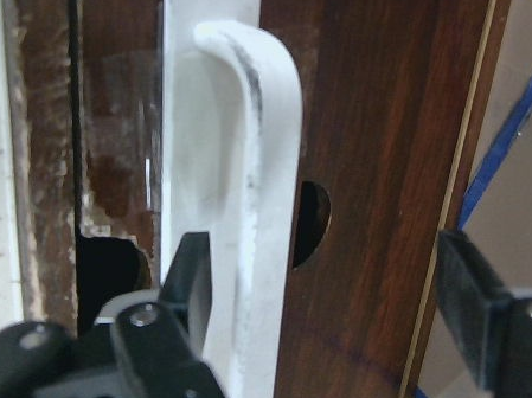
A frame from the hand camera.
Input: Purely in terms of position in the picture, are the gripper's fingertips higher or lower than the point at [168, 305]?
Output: higher
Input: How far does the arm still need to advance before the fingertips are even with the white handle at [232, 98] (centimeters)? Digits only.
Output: 0.7
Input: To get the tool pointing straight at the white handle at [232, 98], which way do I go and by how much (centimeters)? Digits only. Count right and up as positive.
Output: [-2.6, 4.3]
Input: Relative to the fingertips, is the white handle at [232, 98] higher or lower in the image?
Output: higher
